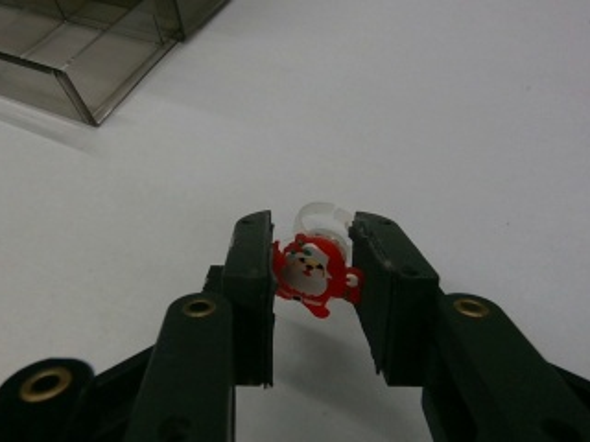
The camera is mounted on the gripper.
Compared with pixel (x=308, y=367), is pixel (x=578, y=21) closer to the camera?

No

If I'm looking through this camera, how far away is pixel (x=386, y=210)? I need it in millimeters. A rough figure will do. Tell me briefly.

Roughly 155 millimeters.

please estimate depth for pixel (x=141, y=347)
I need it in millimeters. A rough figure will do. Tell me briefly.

Pixel (x=141, y=347) sits about 126 millimeters away.

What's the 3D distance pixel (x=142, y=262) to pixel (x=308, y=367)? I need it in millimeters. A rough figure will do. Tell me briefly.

Roughly 70 millimeters in a straight line.

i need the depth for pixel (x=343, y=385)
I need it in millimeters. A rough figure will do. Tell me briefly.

Roughly 119 millimeters.

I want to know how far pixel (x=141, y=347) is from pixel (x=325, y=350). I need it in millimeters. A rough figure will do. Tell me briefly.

About 59 millimeters.

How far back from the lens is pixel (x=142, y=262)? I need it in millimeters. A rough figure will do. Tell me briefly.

144 millimeters, roughly.

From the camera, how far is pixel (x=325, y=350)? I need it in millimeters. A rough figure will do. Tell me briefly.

Roughly 125 millimeters from the viewpoint.

